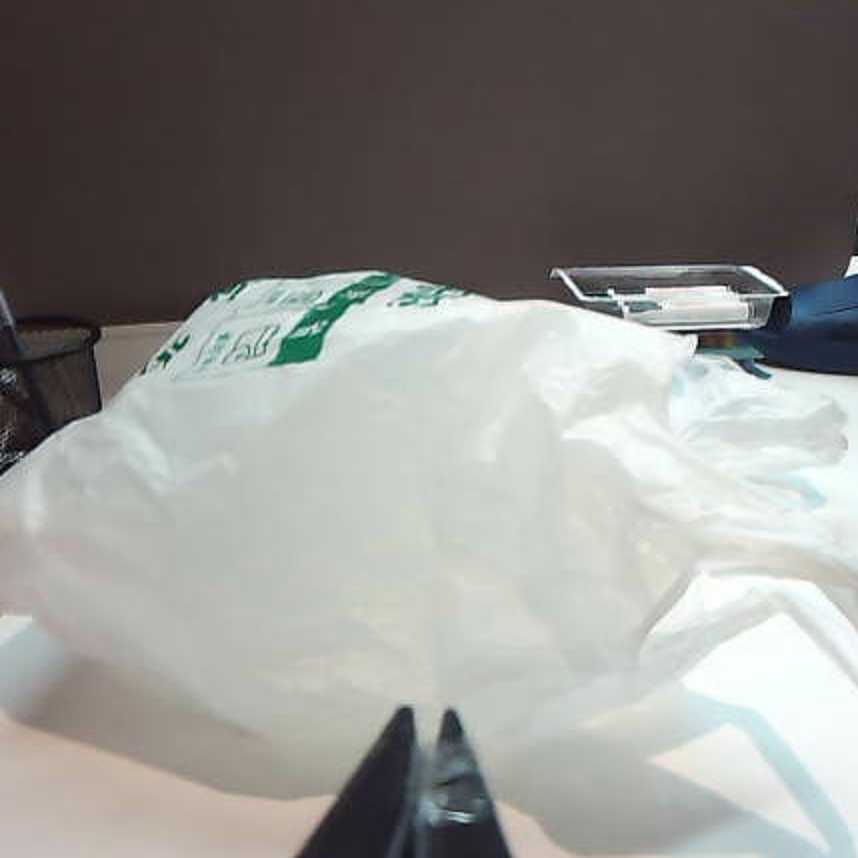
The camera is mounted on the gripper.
**Question:** How far should the hand move laterally to line up with the bag near column 419, row 501, in cm? Round it. Number only. Positive means right.
**Answer:** -3

**Question:** Distance the end effector must still advance to come level with the bag near column 419, row 501, in cm? Round it. Number only.
**Answer:** 20

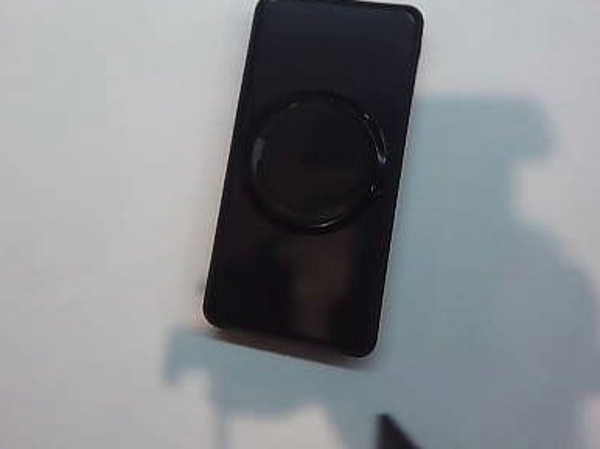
**Question:** How far should the hand move laterally to line up with the power bank near column 316, row 174, in cm? Round it. Number only. Count right as positive.
**Answer:** 4

**Question:** Distance the end effector must still advance to come level with the power bank near column 316, row 174, in cm? Round it. Number only.
**Answer:** 17

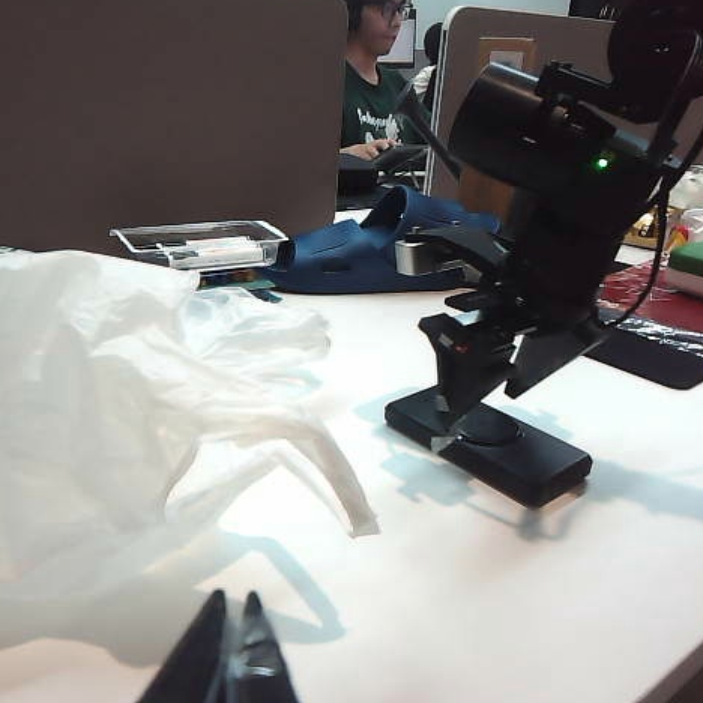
**Question:** How far should the hand move laterally to line up with the bag near column 2, row 419, in cm? Round it. Number only. Count right as positive.
**Answer:** -13

**Question:** Distance the end effector must still advance to come level with the power bank near column 496, row 446, in cm? Round it. Number only.
**Answer:** 32

